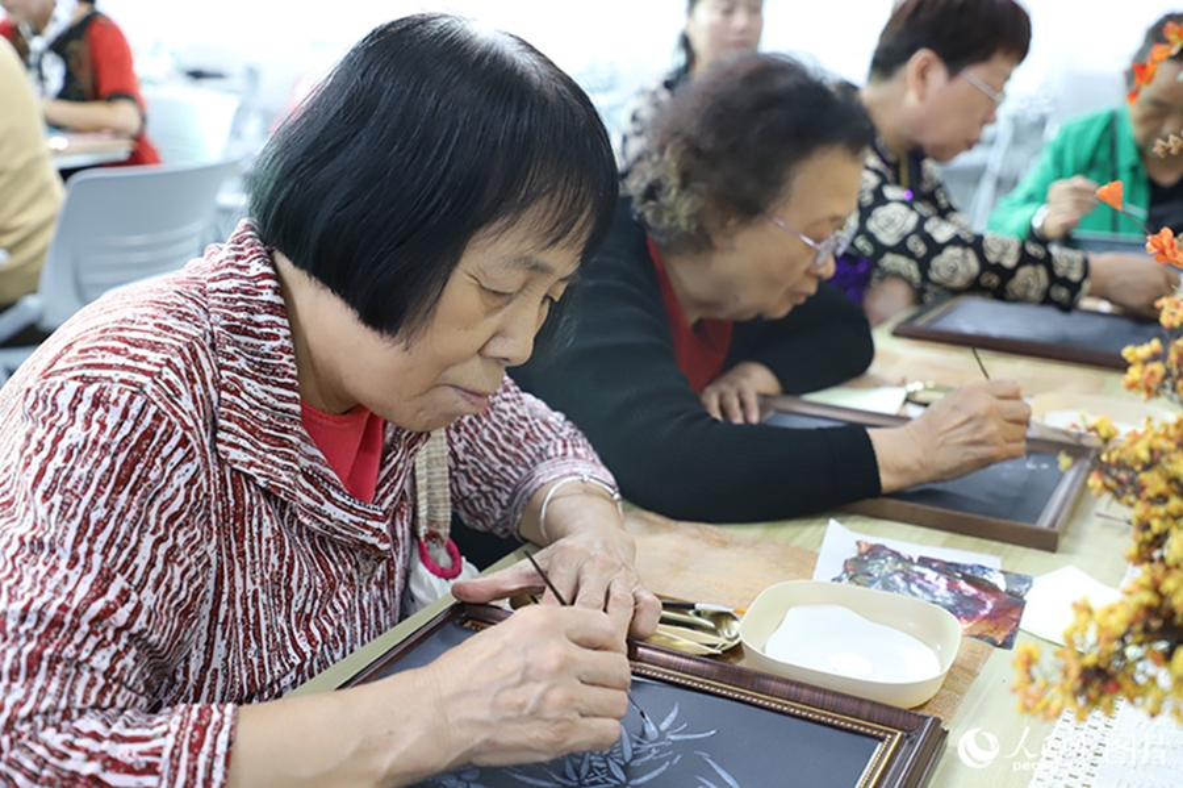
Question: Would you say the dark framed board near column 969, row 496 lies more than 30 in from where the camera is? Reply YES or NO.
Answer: YES

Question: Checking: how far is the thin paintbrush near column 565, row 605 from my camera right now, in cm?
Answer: The camera is 108.2 cm from the thin paintbrush near column 565, row 605.

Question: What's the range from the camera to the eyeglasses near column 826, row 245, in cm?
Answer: Estimated at 151.3 cm.

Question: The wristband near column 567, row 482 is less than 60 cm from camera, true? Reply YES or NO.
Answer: NO

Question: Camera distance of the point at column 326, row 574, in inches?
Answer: Somewhere near 42.3 in.

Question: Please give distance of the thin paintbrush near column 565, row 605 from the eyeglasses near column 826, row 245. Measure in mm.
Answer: 547 mm or so.

